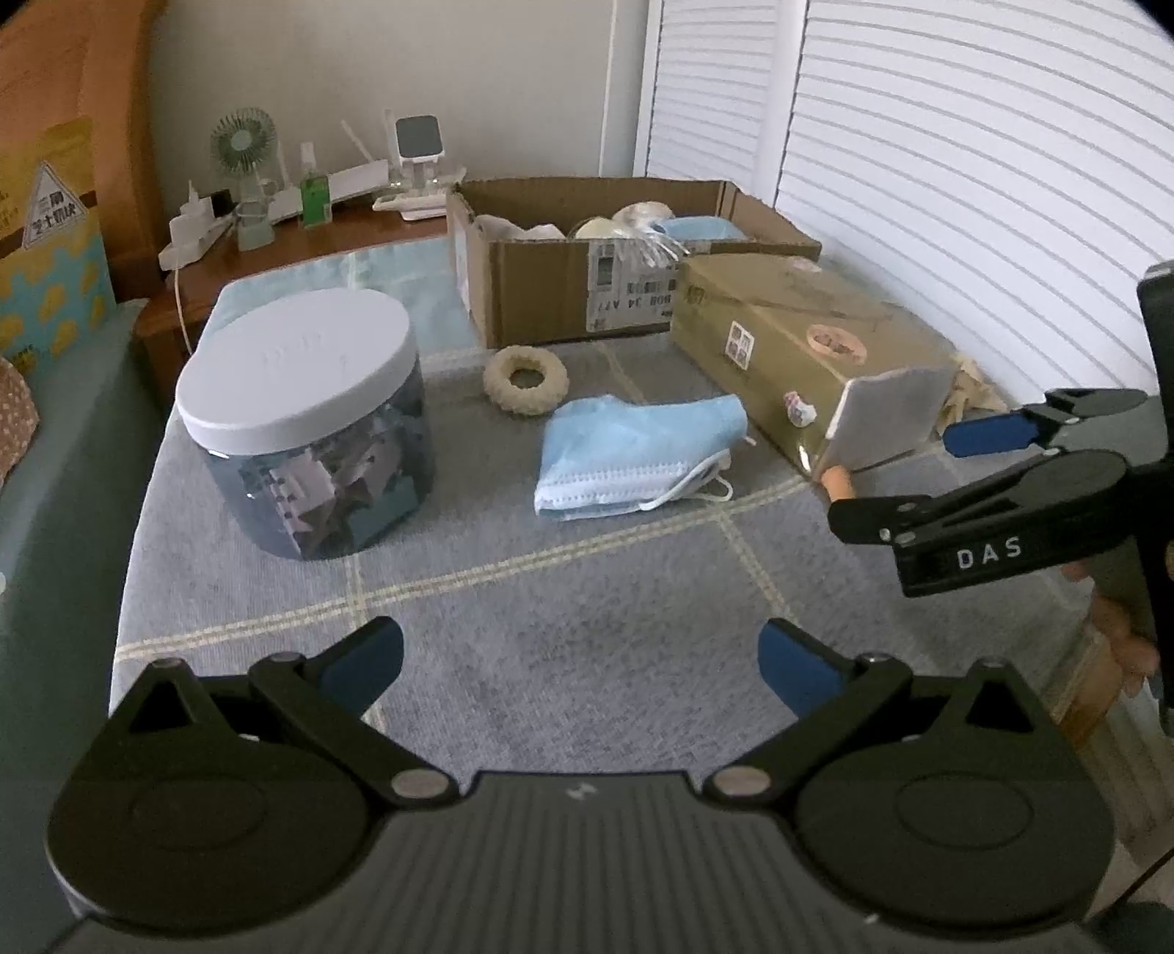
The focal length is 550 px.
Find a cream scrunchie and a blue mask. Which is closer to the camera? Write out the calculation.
Cream scrunchie: at (532, 402), depth ≈ 25.5 cm
Blue mask: at (613, 459), depth ≈ 20.8 cm
Comparison: 20.8 < 25.5
Answer: blue mask
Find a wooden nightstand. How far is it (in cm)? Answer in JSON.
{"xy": [356, 227], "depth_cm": 64.1}
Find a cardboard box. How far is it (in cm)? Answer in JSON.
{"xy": [841, 376], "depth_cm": 19.9}
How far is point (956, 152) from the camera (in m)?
0.311
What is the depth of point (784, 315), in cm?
22.9
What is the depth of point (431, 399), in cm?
26.9
